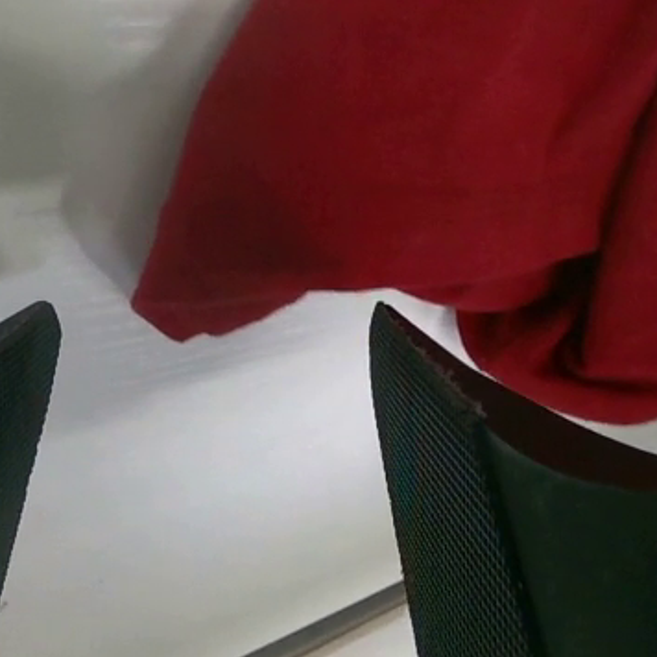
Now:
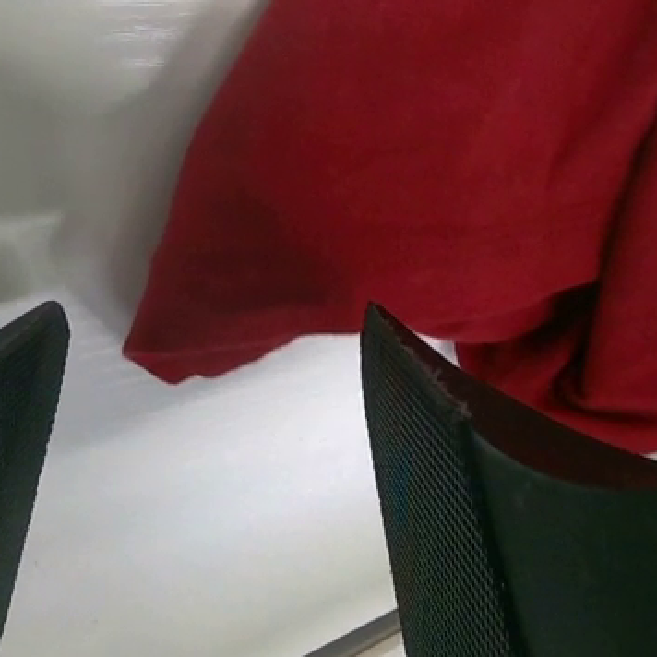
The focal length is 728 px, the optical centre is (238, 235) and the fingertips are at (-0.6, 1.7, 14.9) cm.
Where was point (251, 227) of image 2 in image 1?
[255, 191]
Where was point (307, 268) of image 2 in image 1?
[312, 227]
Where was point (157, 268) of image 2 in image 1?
[162, 233]
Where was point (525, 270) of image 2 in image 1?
[525, 236]
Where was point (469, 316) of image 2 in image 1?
[470, 280]
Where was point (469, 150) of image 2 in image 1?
[470, 114]
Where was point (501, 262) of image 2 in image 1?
[501, 228]
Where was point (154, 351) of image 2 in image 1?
[162, 306]
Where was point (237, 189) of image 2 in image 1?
[236, 160]
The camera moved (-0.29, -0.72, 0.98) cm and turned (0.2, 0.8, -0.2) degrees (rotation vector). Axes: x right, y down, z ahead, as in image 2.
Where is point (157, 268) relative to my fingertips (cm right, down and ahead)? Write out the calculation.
In image 1: (162, 233)
Lens distortion: small
With the camera's turn undone = (162, 233) rotated by (-0.2, -0.8, 0.2) degrees = (152, 235)
Parallax in y = 235 - 268 = -33 px
Pixels from centre = 235 - 235 = 0 px
Depth = (focal length × move down - pixels from centre × move ahead) / parallax = (728 × (-0.72) - 0 × 0.98) / (-33) = (-524.16 - 0) / (-33) = -524.16 / (-33) = 15.9 cm
Right of the camera = (x - centre x) × depth / focal length = (157 - 238) × 15.9 / 728 = -1.8 cm
Down from the camera = (y - centre y) × depth / focal length = (268 - 235) × 15.9 / 728 = 0.7 cm
Offset = (right, down, depth) - fingertips = (-1.8, 0.7, 15.9) - (-0.6, 1.7, 14.9) = (-1.2, -1.0, 1.0) cm
Between the fingers? maybe
